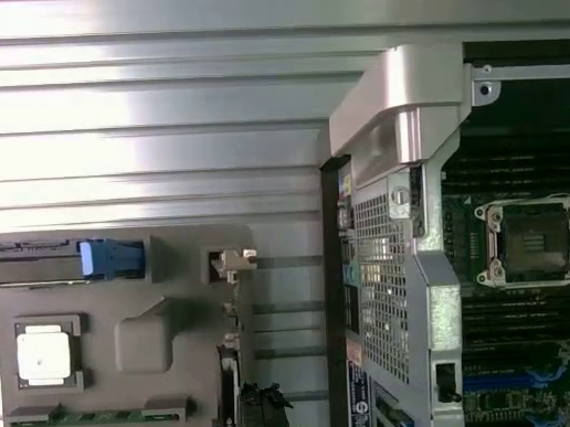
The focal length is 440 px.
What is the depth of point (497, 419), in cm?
37.2
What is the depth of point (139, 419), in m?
0.354
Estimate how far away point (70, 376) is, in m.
0.360
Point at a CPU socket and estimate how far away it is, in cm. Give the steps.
Pixel: (534, 234)
Endpoints: (530, 200), (534, 287)
Apparent span = sqrt((534 - 530)**2 + (287 - 200)**2) = 87 px
Real span ~ 7.4 cm
Distance = focal length * real span / apparent span = 440 * 7.4 / 87 = 37.4 cm
